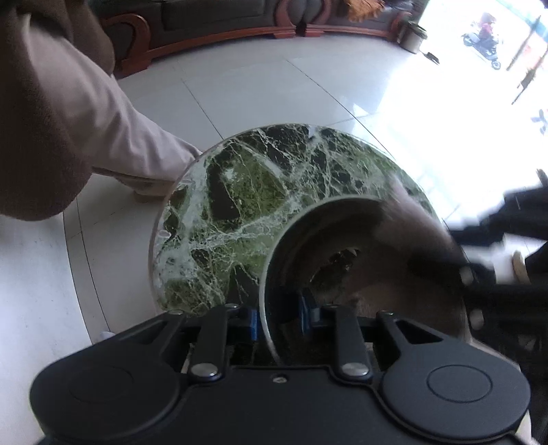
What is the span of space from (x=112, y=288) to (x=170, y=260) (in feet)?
1.875

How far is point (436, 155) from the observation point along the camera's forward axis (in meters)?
0.997

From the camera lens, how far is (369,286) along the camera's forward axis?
147 mm

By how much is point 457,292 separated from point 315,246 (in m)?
0.089

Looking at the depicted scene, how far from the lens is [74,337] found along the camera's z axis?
432 millimetres

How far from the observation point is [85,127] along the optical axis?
293 millimetres

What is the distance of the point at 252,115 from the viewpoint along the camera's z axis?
93.0cm

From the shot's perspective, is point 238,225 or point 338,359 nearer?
point 338,359

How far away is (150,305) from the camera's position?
23.15 inches

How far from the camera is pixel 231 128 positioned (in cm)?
88.7

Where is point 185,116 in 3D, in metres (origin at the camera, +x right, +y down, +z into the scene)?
(-0.381, -0.476, 0.889)

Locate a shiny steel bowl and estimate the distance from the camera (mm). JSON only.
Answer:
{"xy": [362, 263], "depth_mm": 149}

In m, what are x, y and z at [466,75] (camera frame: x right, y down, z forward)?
(1.680, -1.452, 1.512)

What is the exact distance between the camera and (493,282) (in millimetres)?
95

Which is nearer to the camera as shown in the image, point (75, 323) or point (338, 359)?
point (338, 359)

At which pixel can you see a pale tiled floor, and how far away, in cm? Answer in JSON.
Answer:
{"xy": [239, 89], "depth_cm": 99.4}

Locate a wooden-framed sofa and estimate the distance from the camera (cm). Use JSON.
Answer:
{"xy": [219, 20], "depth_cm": 99.0}

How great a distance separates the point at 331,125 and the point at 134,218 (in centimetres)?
81.0

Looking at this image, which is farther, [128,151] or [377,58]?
[377,58]

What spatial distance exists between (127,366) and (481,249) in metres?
0.178

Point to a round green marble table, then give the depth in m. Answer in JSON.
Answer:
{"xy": [260, 191], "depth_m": 0.219}
